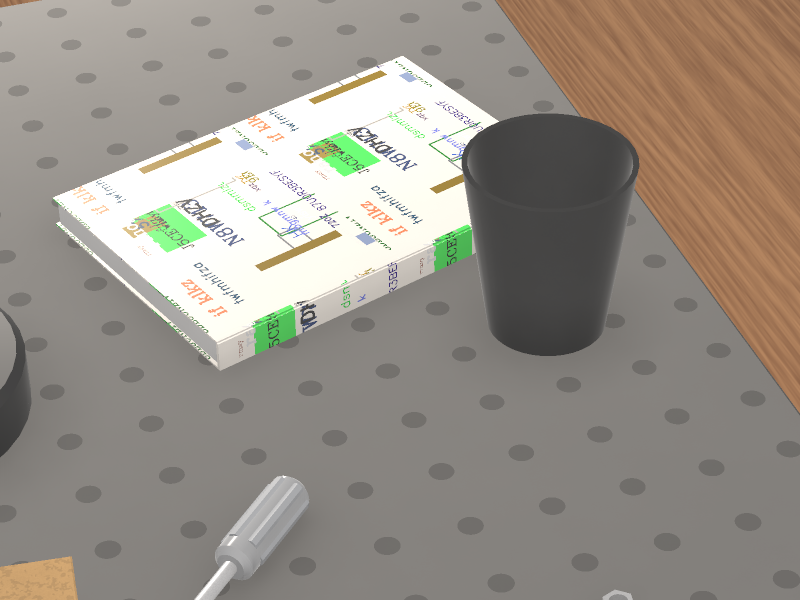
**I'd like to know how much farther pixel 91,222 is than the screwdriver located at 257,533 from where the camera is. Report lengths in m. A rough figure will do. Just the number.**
0.2

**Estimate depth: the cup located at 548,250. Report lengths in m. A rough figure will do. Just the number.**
1.2

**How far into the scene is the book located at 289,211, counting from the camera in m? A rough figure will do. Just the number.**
1.3

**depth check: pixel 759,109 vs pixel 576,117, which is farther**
pixel 759,109

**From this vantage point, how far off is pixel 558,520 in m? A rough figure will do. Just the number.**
1.1

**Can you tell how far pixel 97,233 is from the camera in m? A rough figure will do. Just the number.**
1.3

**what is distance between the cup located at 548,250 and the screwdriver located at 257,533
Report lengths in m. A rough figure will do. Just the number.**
0.2

